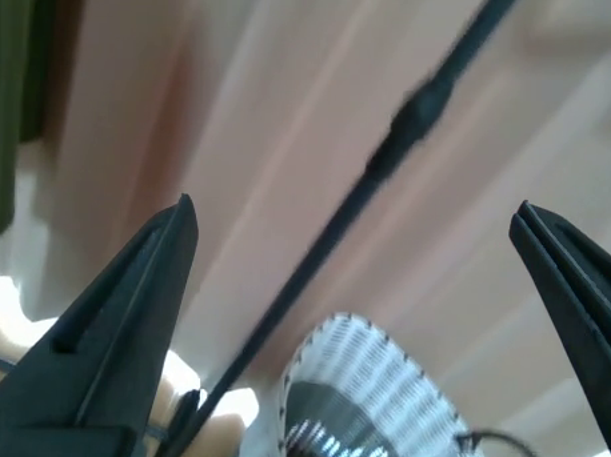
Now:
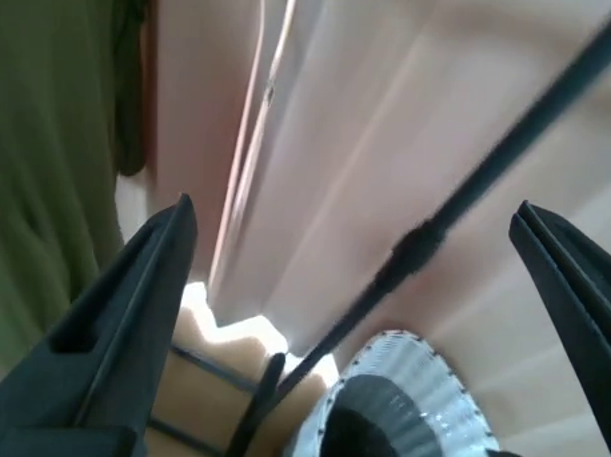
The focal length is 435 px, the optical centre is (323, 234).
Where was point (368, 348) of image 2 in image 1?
[310, 342]
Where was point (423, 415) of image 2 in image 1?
[374, 420]
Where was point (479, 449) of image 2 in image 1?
[446, 439]
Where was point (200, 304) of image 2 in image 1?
hidden
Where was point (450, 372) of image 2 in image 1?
[404, 356]
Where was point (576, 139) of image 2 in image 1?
[517, 77]
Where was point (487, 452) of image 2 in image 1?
[456, 439]
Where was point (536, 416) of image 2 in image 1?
[476, 424]
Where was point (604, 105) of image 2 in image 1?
[541, 39]
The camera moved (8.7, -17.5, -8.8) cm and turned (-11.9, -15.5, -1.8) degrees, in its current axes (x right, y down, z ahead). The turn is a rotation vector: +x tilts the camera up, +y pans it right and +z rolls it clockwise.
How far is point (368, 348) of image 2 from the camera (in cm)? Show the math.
In image 1: (310, 342)
Lens distortion: small
With the camera's turn undone = (310, 342) rotated by (11.9, 15.5, 1.8) degrees = (427, 252)
Parallax in y = 252 − 348 = -96 px
Pixels from centre = 252 − 234 = 18 px
Depth = (focal length × move down − pixels from centre × move ahead) ÷ parallax = (435 × (-17.5) − 18 × (-8.8)) ÷ (-96) = (-7612.5 − (-158.4)) ÷ (-96) = -7454.1 ÷ (-96) = 77.6 cm
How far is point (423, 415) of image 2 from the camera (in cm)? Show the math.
In image 1: (374, 420)
Lens distortion: small
With the camera's turn undone = (374, 420) rotated by (11.9, 15.5, 1.8) degrees = (488, 332)
Parallax in y = 332 − 415 = -83 px
Pixels from centre = 332 − 234 = 98 px
Depth = (focal length × move down − pixels from centre × move ahead) ÷ parallax = (435 × (-17.5) − 98 × (-8.8)) ÷ (-83) = (-7612.5 − (-862.4)) ÷ (-83) = -6750.1 ÷ (-83) = 81.3 cm
